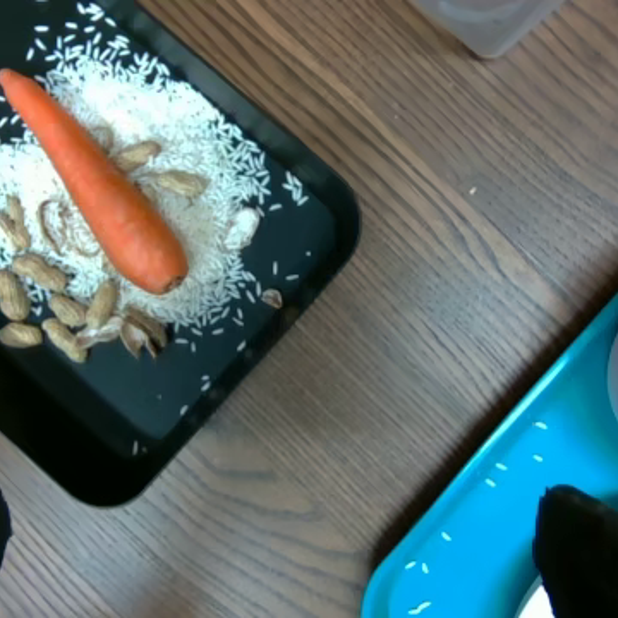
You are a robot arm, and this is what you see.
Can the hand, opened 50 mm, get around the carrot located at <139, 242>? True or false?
True
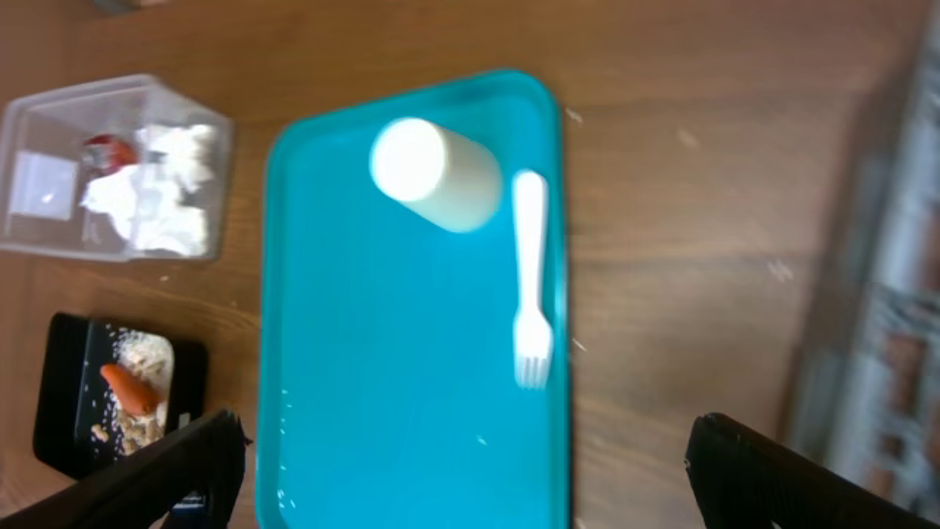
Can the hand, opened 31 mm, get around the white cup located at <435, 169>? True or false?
False
